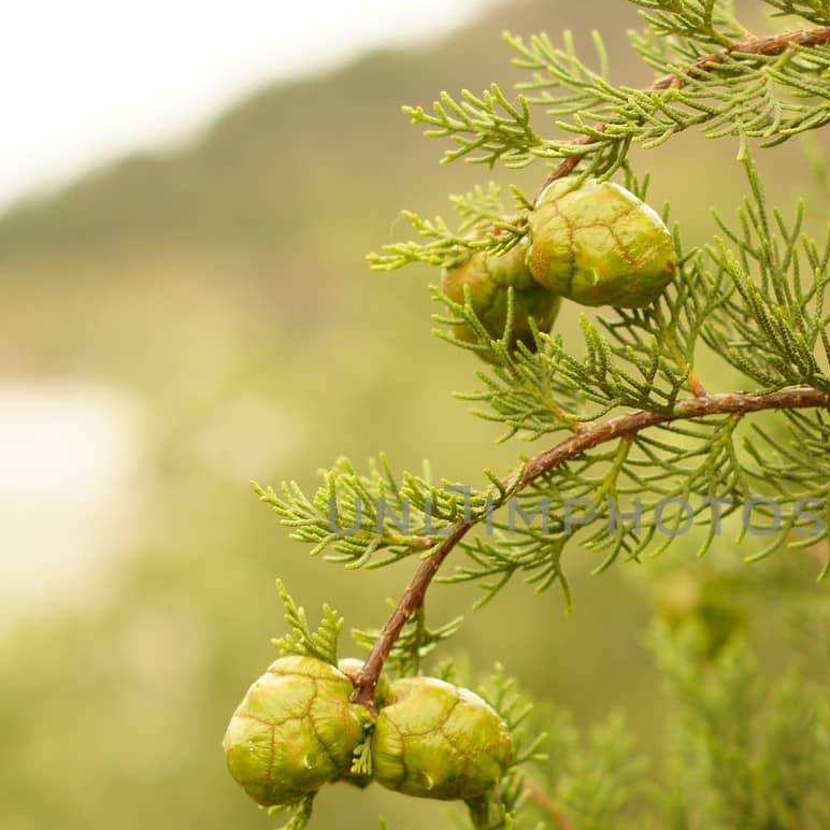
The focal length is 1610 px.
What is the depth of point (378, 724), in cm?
31.7
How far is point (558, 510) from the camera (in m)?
0.345
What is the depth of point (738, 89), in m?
0.332
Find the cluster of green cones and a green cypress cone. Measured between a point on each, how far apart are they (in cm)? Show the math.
Cluster of green cones: pixel (363, 743), depth ≈ 31.8 cm
Green cypress cone: pixel (599, 244), depth ≈ 31.1 cm
Offset across the image ≈ 10.8 cm
Depth offset = 31.8 - 31.1 = 0.7 cm
Distance = sqrt(offset across the image^2 + depth offset^2) = sqrt(10.8^2 + 0.7^2) = 10.8 cm
